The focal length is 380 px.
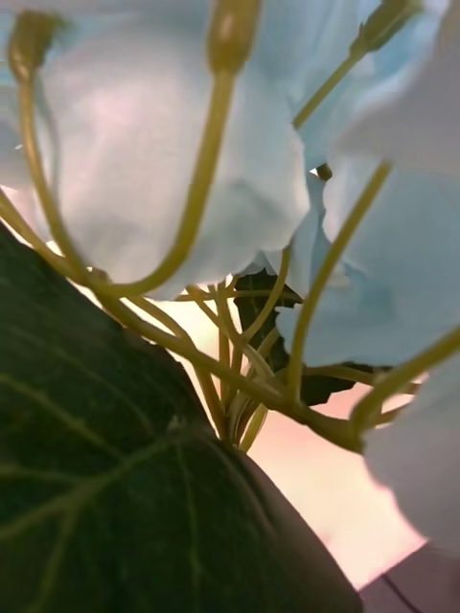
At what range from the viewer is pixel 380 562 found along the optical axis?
409 millimetres

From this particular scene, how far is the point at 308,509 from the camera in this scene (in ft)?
1.283

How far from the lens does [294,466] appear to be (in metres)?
0.387

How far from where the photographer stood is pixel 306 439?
388 mm

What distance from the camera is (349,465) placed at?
15.65 inches

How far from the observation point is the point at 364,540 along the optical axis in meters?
0.404

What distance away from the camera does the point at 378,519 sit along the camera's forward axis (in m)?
0.406

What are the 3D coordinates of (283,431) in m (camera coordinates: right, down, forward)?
(0.056, 0.128, 0.384)

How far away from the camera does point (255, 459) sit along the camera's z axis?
379 millimetres

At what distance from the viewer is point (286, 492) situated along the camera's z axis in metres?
0.385
